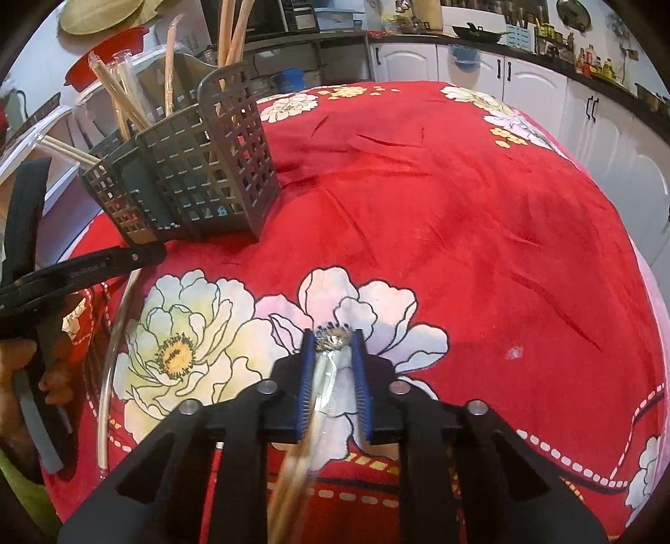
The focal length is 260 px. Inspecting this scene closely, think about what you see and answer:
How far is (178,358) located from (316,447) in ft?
0.312

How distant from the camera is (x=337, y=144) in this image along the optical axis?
0.238 m

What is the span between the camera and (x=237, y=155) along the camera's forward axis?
14.9 centimetres

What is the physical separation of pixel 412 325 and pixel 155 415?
0.489ft

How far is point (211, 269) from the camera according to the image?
166 mm

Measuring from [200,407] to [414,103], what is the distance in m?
0.422

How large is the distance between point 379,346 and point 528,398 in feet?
0.254

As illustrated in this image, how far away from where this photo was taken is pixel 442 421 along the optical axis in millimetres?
61

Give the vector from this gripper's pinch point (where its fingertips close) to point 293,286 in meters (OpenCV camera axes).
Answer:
(-0.023, -0.030, 0.016)

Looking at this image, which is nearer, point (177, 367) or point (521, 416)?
point (521, 416)

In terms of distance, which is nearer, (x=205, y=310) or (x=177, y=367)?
(x=177, y=367)

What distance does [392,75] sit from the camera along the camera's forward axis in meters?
1.232

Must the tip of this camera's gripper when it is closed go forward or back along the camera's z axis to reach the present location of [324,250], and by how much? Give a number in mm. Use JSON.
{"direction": "forward", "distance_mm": 26}

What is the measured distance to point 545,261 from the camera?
0.118 meters

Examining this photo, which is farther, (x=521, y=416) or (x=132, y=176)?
(x=132, y=176)

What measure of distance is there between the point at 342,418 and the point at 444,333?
2.36 inches

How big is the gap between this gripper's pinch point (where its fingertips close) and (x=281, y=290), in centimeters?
4.4

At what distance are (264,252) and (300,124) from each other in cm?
23.1

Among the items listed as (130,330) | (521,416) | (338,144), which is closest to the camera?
(521,416)

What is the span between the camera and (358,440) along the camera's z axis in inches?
3.50

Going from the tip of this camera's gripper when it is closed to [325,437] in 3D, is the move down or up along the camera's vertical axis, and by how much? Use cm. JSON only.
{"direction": "down", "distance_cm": 3.1}

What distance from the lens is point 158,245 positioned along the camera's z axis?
0.180 m

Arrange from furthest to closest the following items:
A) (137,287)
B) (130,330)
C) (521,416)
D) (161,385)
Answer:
(137,287)
(130,330)
(161,385)
(521,416)

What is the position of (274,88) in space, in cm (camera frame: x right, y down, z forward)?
(-22.3, -71.8, 78.1)

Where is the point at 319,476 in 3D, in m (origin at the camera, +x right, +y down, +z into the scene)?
(-0.005, 0.081, 0.081)

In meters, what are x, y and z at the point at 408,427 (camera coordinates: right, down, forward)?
(0.021, 0.042, 0.061)

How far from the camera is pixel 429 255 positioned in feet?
0.454
